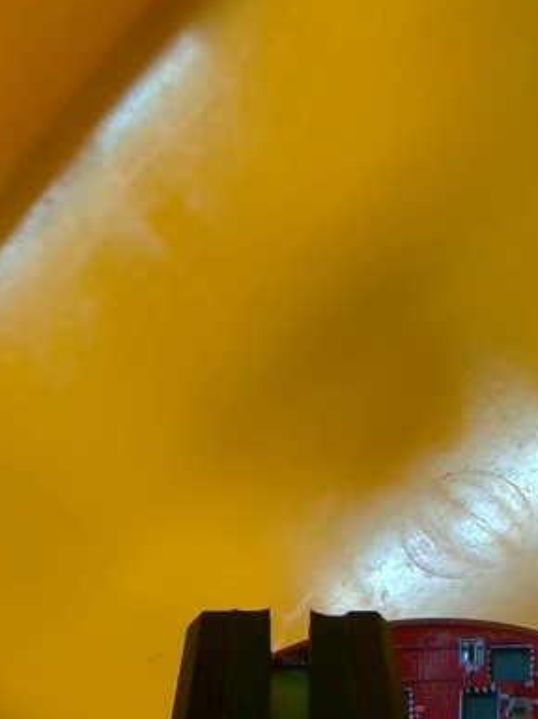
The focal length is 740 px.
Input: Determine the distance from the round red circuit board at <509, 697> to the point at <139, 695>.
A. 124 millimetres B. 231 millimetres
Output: A.
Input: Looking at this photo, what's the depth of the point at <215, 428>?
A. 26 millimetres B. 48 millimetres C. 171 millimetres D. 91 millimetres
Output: C.
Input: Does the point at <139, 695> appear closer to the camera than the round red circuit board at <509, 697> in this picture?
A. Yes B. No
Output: B.
